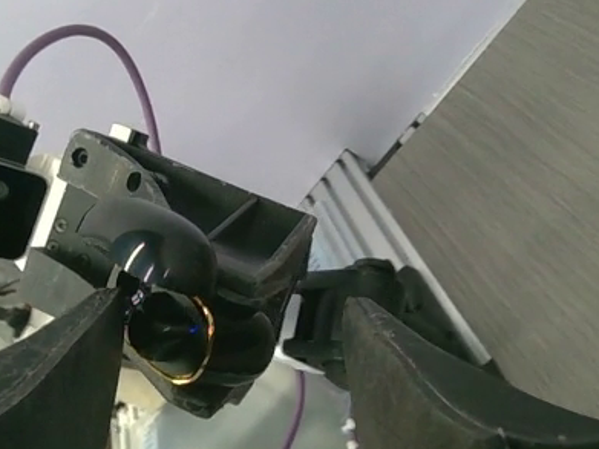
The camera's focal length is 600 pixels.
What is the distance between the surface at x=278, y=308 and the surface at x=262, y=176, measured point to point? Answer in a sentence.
Taking depth into account, the surface at x=278, y=308 and the surface at x=262, y=176 are 57.2 centimetres apart.
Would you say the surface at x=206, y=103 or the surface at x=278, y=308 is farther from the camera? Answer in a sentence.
In this photo, of the surface at x=206, y=103 and the surface at x=278, y=308, the more distant one is the surface at x=206, y=103.
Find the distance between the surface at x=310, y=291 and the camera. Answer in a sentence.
The distance between the camera and the surface at x=310, y=291 comes out to 42.7 centimetres.
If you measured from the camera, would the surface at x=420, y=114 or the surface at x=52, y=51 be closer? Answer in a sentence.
For the surface at x=420, y=114 versus the surface at x=52, y=51, closer to the camera is the surface at x=52, y=51.
